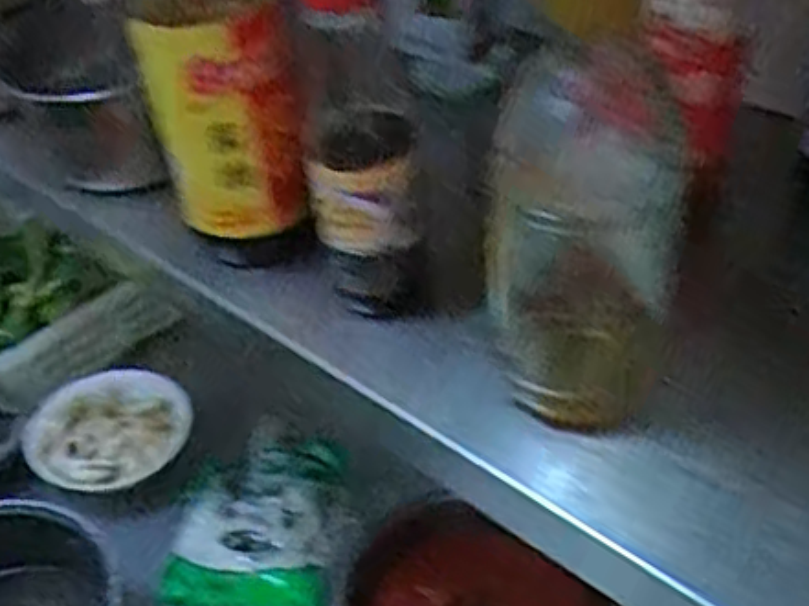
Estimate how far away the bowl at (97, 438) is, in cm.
94.9
